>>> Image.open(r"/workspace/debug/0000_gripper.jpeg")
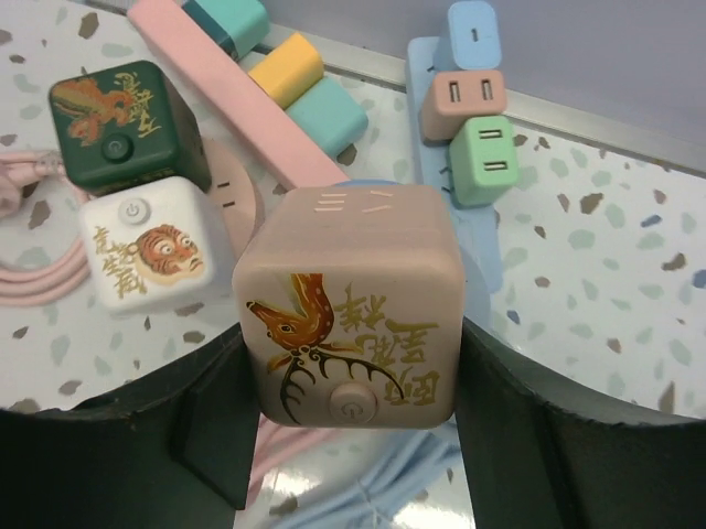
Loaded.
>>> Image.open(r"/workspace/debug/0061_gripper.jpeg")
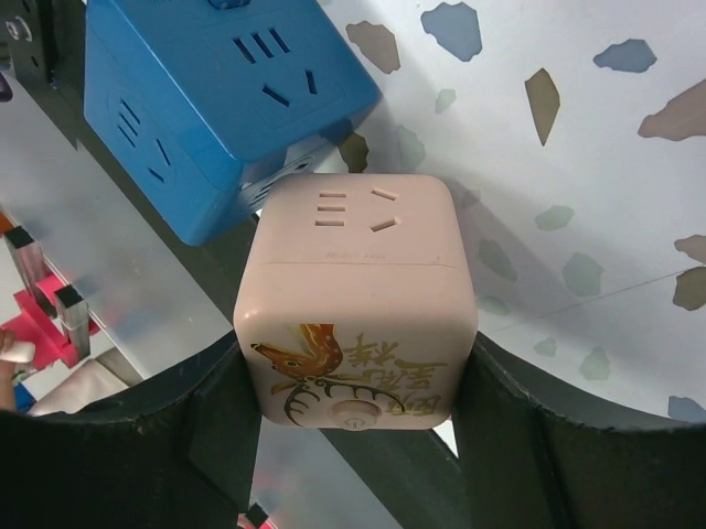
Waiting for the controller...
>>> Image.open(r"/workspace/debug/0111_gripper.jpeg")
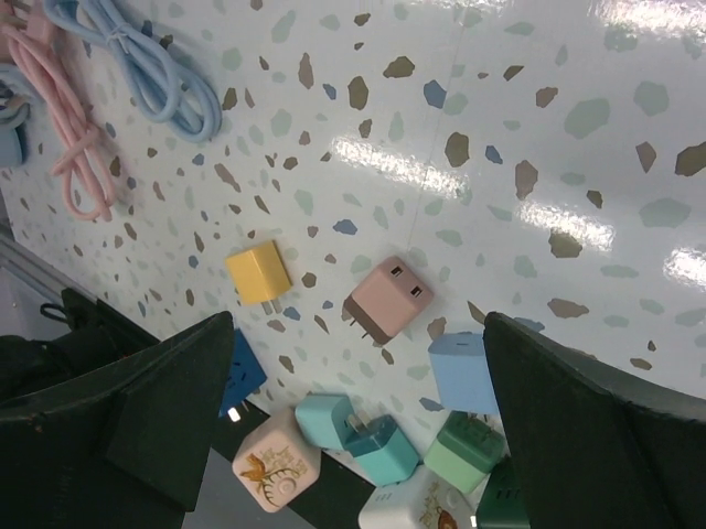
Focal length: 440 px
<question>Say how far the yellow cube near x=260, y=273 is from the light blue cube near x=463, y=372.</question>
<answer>166 millimetres</answer>
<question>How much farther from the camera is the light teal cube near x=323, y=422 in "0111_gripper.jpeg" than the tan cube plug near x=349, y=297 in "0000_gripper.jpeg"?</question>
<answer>257 millimetres</answer>
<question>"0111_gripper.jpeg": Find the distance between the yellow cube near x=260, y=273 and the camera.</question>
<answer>331 millimetres</answer>
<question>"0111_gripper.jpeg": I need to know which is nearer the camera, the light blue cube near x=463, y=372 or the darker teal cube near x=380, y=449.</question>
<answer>the light blue cube</answer>
